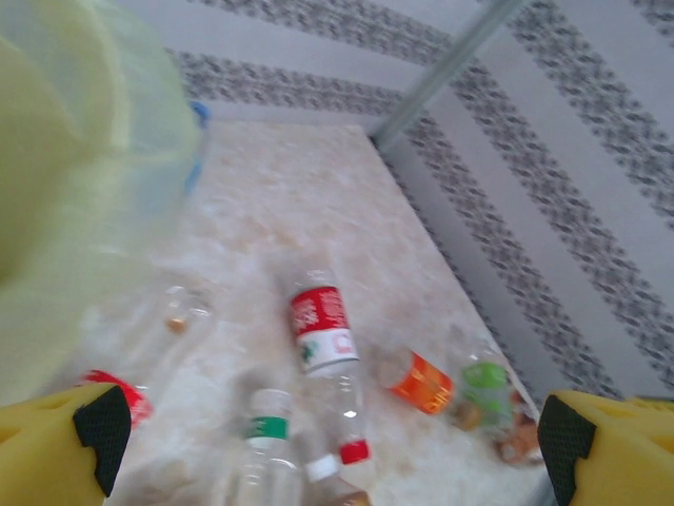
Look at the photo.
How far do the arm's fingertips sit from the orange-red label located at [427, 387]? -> From the end effector fingertips to the orange-red label located at [427, 387] it is 17.7 in.
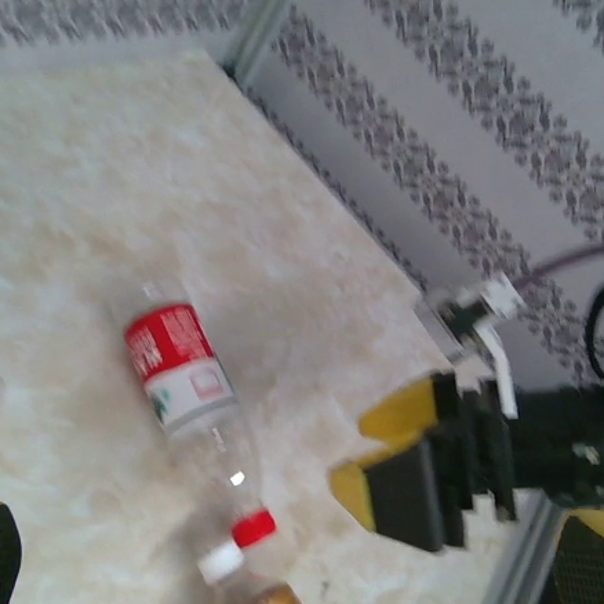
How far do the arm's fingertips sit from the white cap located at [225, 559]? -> From the end effector fingertips to the white cap located at [225, 559] it is 11.7 in.
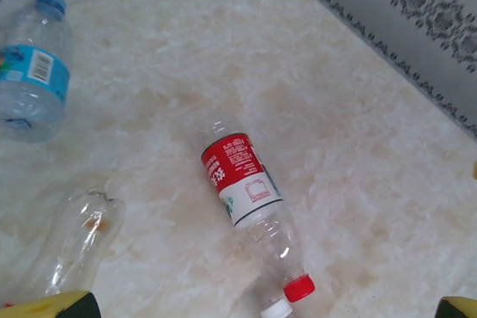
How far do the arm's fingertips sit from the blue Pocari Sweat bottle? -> From the end effector fingertips to the blue Pocari Sweat bottle it is 15.5 in.
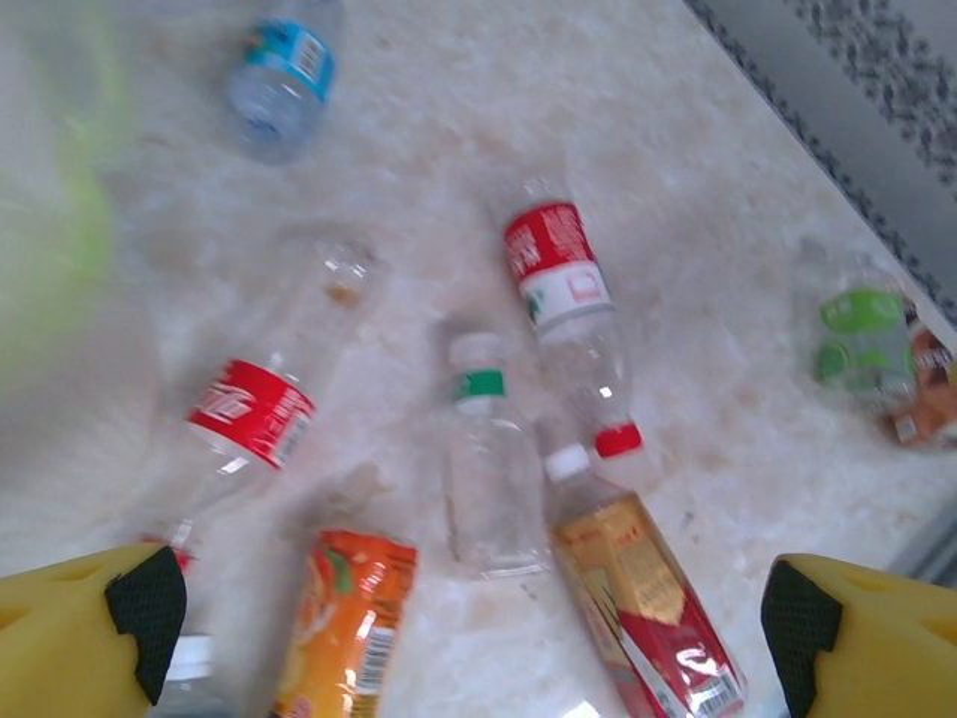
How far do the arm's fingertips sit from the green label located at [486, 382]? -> From the end effector fingertips to the green label located at [486, 382] it is 11.9 in.
